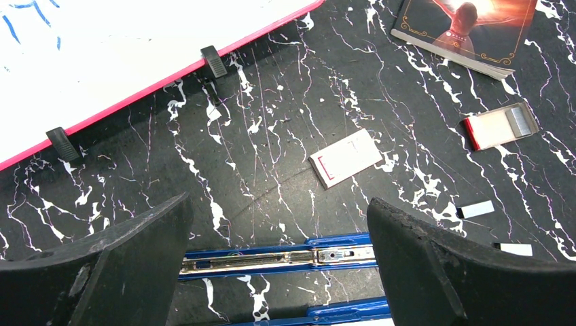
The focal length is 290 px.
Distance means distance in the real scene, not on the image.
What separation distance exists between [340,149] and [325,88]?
7.6 cm

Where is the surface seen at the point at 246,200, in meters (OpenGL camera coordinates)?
(-0.038, -0.035, -0.306)

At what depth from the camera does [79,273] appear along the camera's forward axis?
0.068m

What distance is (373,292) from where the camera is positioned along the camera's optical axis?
0.296m

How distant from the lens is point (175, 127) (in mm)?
316

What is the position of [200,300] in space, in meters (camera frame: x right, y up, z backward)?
(-0.080, -0.132, -0.285)

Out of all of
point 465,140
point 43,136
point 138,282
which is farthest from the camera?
point 465,140

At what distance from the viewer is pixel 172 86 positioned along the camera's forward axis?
0.325 metres

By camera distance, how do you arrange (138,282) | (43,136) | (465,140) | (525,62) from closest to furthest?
(138,282), (43,136), (465,140), (525,62)

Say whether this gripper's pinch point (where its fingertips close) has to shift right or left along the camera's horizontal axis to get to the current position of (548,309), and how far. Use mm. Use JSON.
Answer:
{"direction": "right", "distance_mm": 49}

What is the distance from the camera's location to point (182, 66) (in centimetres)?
27.7

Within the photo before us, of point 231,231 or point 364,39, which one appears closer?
point 231,231

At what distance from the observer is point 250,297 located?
0.288 metres

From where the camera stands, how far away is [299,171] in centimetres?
31.5

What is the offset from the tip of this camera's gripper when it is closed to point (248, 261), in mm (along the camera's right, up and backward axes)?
(-29, -70, -122)

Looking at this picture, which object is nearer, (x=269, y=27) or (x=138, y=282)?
(x=138, y=282)

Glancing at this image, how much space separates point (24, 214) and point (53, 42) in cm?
17.4

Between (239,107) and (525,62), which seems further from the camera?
(525,62)

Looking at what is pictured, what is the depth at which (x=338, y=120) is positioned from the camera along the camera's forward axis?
1.076 ft

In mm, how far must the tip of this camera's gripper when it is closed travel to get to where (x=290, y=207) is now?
160

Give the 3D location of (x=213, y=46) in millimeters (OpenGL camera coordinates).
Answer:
(-64, 111, -273)

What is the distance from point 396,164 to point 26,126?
358 millimetres

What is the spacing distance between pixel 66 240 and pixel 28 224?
4.1cm

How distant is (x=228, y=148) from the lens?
1.034ft

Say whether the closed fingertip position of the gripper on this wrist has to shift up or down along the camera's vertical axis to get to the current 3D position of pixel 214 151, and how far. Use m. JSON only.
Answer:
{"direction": "up", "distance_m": 0.033}

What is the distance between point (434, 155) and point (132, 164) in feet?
1.077

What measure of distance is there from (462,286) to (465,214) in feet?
0.936
